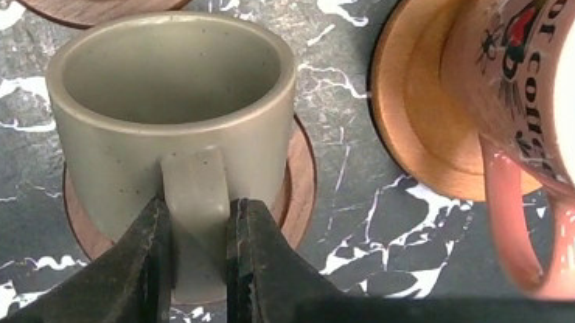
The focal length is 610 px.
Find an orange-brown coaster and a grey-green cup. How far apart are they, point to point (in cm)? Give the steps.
Orange-brown coaster: pixel (432, 140), depth ≈ 22.0 cm
Grey-green cup: pixel (173, 101), depth ≈ 19.4 cm
Gap in the image plane ≈ 9.2 cm
Depth gap = 22.0 − 19.4 = 2.6 cm
Straight-line distance = √(gap in the image plane² + depth gap²) = √(9.2² + 2.6²) = 9.6 cm
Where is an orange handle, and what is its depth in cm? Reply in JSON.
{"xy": [571, 274], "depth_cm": 15.6}
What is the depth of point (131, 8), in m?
0.201
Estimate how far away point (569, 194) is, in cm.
14.5
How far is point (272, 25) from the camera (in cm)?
21.4
